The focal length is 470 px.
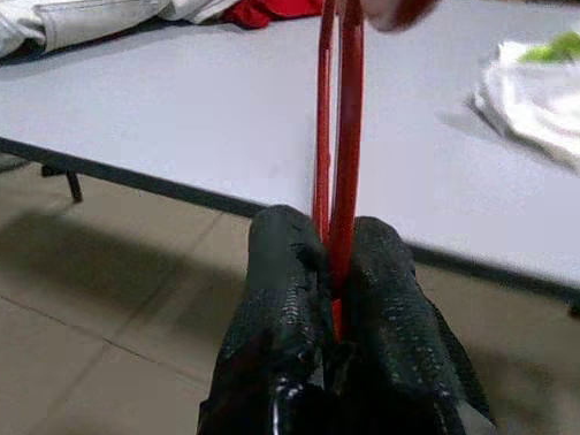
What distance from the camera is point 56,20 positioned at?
1.536 ft

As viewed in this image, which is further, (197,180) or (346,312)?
(197,180)

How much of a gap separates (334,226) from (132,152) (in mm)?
268

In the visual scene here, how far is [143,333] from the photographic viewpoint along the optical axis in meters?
1.050

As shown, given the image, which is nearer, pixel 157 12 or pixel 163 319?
pixel 157 12

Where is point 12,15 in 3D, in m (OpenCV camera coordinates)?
(-0.271, -0.197, 0.438)

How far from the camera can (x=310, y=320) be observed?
0.205ft

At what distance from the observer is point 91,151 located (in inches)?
12.48

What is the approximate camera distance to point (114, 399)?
0.926 meters

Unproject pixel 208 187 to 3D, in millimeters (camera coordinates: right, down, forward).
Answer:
(-49, -19, 281)

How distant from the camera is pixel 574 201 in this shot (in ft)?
0.906

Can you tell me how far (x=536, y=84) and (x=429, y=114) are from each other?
0.260 feet

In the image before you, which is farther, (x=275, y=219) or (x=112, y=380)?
(x=112, y=380)

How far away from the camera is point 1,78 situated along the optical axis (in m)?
0.425

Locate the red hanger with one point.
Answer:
(341, 93)

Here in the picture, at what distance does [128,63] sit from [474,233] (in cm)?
37.6

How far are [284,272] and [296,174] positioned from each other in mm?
230

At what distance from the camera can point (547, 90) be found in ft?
1.107
